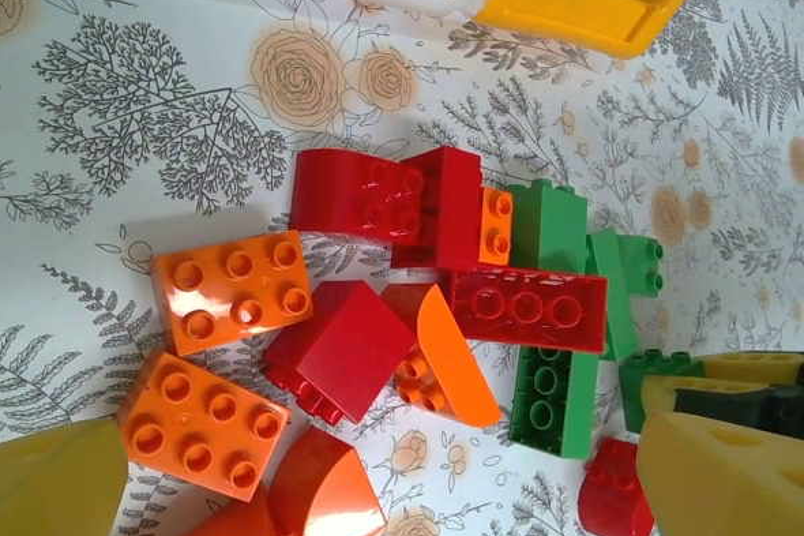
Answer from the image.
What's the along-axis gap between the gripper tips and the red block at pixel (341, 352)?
2.9 in
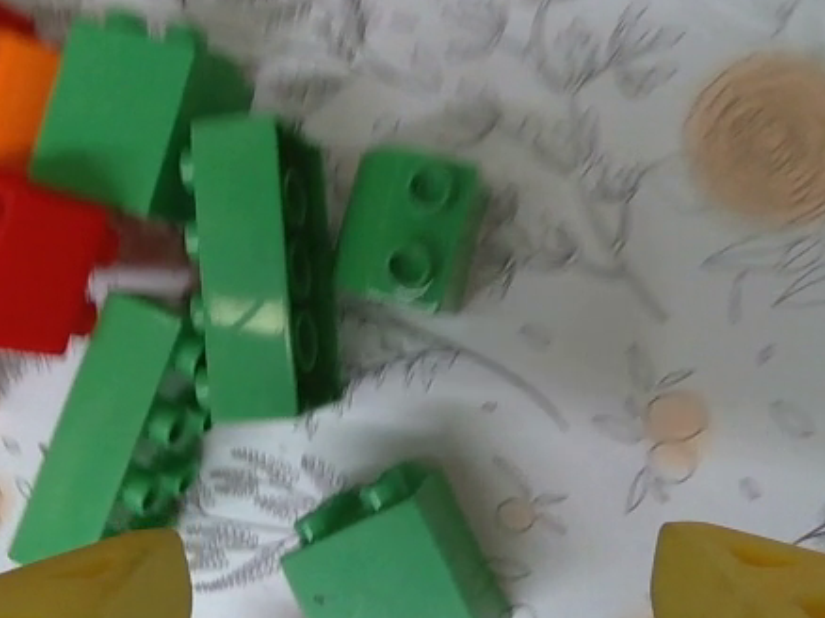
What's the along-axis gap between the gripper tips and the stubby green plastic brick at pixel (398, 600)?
1.3 in
